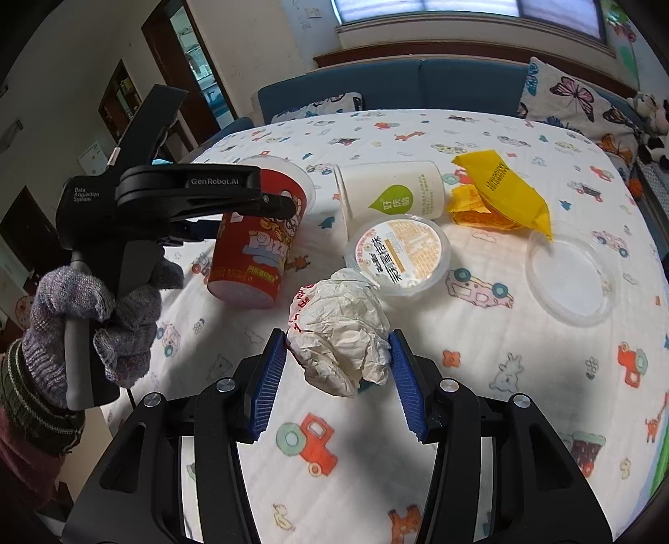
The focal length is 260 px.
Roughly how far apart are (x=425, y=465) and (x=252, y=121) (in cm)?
190.6

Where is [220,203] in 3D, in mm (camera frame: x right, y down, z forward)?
(-65, -37, 131)

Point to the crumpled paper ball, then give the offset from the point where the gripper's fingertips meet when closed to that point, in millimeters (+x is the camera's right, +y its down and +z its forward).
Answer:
(341, 335), offset (1, -8, -20)

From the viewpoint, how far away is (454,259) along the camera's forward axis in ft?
0.619

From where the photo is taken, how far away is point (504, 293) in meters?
0.157

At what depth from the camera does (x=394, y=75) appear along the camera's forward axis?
3.072 ft

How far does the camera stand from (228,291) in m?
0.182

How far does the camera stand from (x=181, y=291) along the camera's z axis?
259mm

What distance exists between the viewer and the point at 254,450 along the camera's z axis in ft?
0.440

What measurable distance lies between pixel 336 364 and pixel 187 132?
9.896 feet

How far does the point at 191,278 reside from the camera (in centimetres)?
26.7

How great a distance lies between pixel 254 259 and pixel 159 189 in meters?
0.091

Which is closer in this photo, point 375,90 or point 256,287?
point 256,287

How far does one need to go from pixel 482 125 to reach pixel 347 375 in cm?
43.3

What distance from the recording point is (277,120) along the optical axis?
4.206ft

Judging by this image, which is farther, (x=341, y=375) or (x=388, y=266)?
(x=388, y=266)

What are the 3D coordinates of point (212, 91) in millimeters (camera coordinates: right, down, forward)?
(-1493, -2137, 2272)

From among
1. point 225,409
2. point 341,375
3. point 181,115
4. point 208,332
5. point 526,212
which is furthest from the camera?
point 181,115
